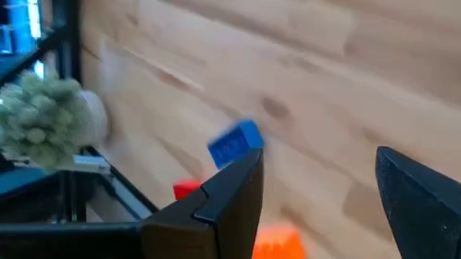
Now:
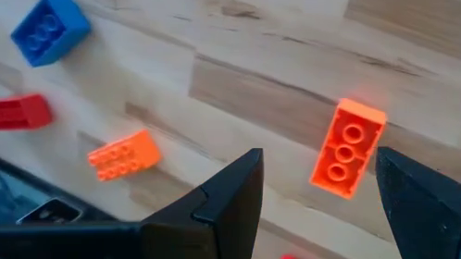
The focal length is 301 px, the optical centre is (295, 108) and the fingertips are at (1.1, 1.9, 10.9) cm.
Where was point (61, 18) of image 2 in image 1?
[246, 139]
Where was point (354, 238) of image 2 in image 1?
out of view
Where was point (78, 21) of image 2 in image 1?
[256, 140]
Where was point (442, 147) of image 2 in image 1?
out of view
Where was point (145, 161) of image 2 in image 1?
out of view
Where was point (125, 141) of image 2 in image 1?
[278, 240]
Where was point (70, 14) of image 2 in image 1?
[252, 135]
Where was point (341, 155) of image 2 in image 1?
out of view
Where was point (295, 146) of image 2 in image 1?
out of view
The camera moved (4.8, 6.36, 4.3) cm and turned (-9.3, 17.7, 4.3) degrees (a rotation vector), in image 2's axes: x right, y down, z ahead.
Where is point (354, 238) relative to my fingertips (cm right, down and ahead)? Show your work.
Match in image 1: out of view, so can't triangulate
Depth ~ 25.6 cm
Right of the camera = (x - centre x) * depth / focal length = (354 - 295) * 25.6 / 301 = 5.0 cm
Down from the camera = (y - centre y) * depth / focal length = (238 - 108) * 25.6 / 301 = 11.1 cm
From the fingertips = (right, down, depth) - fingertips = (5.0, 11.1, 25.6) - (1.1, 1.9, 10.9) = (3.9, 9.2, 14.7) cm
Between the fingers? no
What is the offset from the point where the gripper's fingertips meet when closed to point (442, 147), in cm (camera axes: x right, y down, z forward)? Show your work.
Match in image 1: out of view, so can't triangulate
Depth ~ 21.0 cm
Right of the camera = (x - centre x) * depth / focal length = (442 - 295) * 21.0 / 301 = 10.3 cm
Down from the camera = (y - centre y) * depth / focal length = (147 - 108) * 21.0 / 301 = 2.7 cm
From the fingertips = (right, down, depth) - fingertips = (10.3, 2.7, 21.0) - (1.1, 1.9, 10.9) = (9.2, 0.8, 10.1) cm
Between the fingers? no
